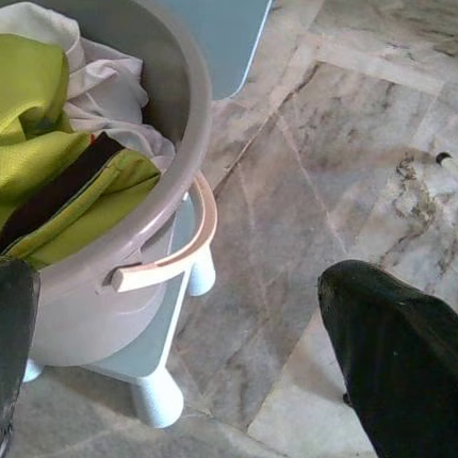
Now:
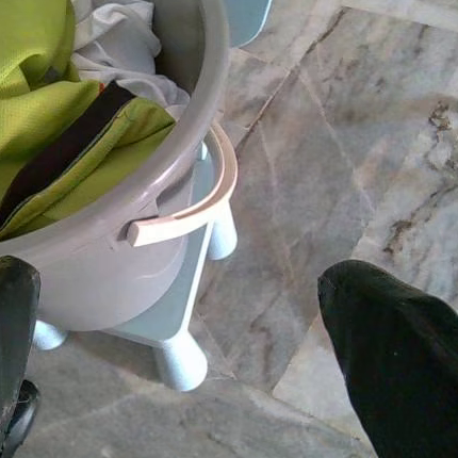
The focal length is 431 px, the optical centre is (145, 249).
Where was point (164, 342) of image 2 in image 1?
[142, 379]
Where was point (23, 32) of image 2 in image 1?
[22, 85]
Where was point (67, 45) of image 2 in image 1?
[61, 96]
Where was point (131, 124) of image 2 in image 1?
[119, 173]
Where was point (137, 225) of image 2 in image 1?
[122, 271]
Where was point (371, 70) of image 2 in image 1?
[343, 121]
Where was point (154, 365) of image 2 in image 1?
[131, 401]
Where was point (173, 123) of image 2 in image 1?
[158, 174]
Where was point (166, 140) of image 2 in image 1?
[152, 191]
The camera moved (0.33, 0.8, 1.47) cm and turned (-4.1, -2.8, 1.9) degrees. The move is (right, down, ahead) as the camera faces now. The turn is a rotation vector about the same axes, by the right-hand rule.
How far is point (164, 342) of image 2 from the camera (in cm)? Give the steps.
In image 1: (142, 379)
Lens distortion: small
Corrected for the turn = (142, 379) rotated by (4.1, 2.8, -1.9) degrees = (167, 346)
Disparity in y = 346 - 342 = 4 px, too small to triangulate
Estimated depth ≈ 51.6 cm
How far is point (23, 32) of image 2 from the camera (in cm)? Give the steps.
In image 1: (22, 85)
Lens distortion: small
Corrected for the turn = (22, 85) rotated by (4.1, 2.8, -1.9) degrees = (35, 55)
Disparity in y = 55 - 32 = 23 px
Pixels from centre = 55 - 249 = -194 px
Depth = (focal length · move down - pixels from centre · move ahead) / disparity = (431 · 0.8 - (-194) · 1.47) / 23 = (344.8 - (-285.18)) / 23 = 629.98 / 23 = 27.4 cm
